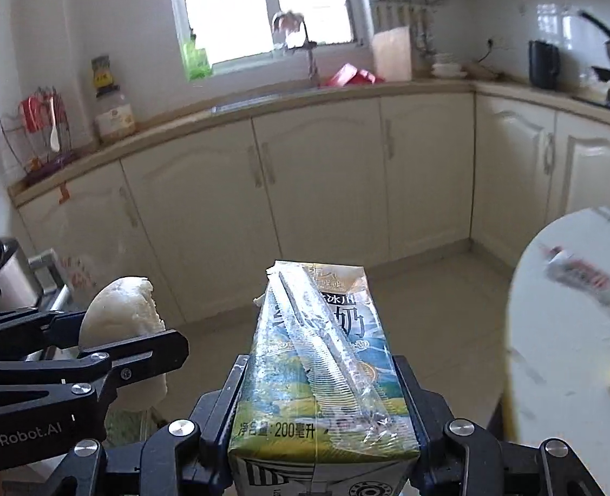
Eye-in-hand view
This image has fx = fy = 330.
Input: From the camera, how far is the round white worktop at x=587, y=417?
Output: 4 in
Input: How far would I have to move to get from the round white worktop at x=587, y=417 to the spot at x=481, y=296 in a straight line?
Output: 51 in
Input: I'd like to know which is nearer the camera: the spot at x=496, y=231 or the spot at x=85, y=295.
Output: the spot at x=85, y=295
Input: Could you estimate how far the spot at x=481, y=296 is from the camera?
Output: 49 in
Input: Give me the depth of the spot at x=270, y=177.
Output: 44 in
